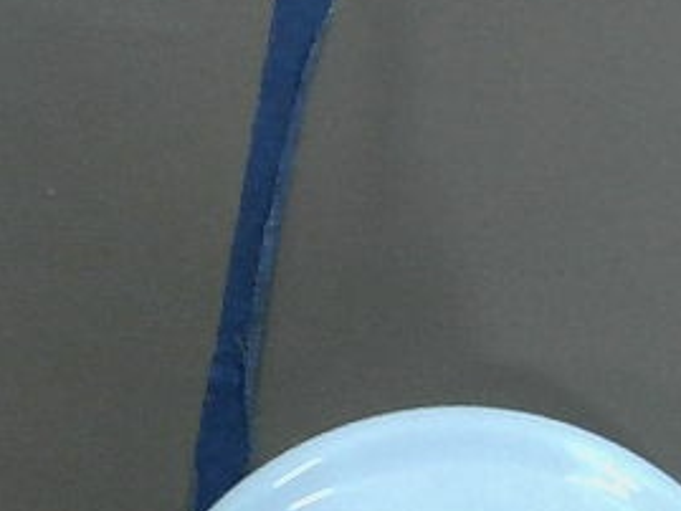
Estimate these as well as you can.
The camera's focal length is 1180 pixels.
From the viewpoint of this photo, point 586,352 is 192 millimeters away.
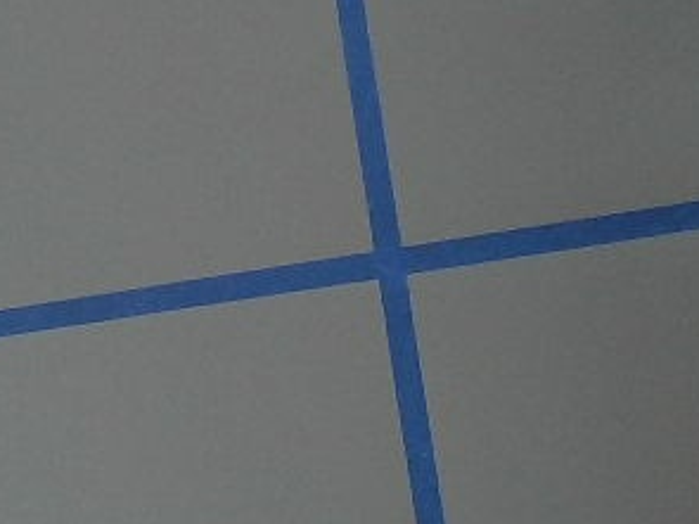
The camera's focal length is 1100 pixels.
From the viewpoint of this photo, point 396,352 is 395 millimeters away.
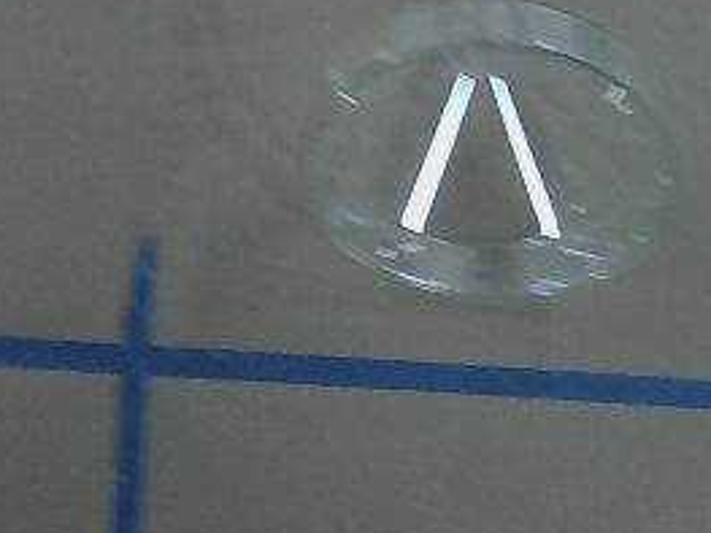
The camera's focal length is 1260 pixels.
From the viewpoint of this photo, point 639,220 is 432 millimeters away.
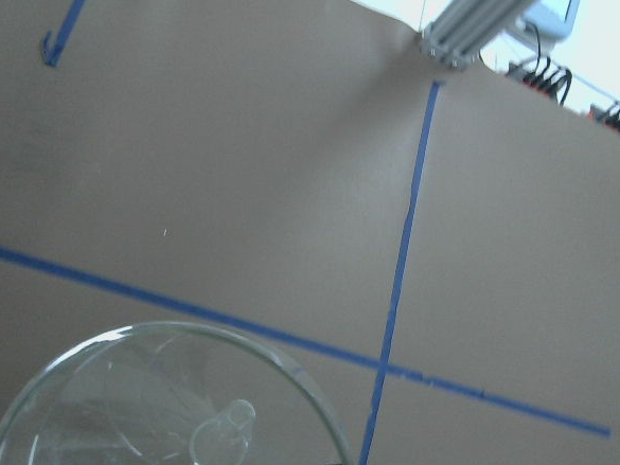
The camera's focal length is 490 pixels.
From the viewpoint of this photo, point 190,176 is 480 millimeters away.
